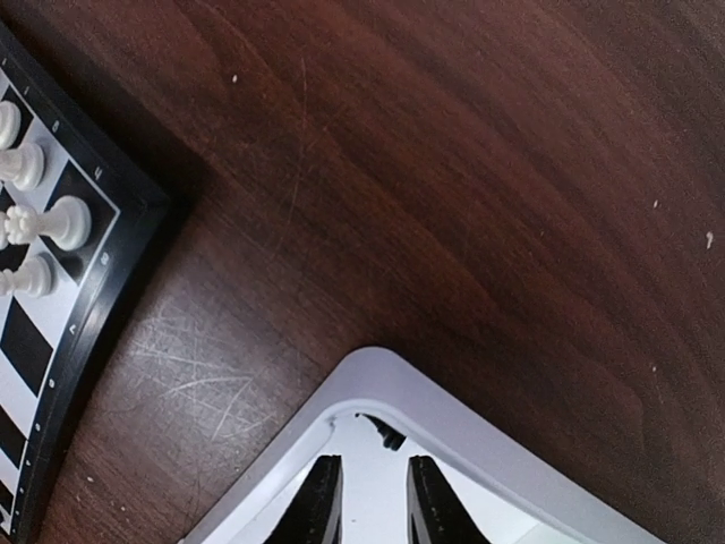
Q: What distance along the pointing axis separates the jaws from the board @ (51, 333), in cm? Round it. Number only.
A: 3
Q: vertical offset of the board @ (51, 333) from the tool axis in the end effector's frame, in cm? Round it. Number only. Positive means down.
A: -2
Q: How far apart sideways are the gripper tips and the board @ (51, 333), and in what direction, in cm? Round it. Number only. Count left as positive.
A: 12
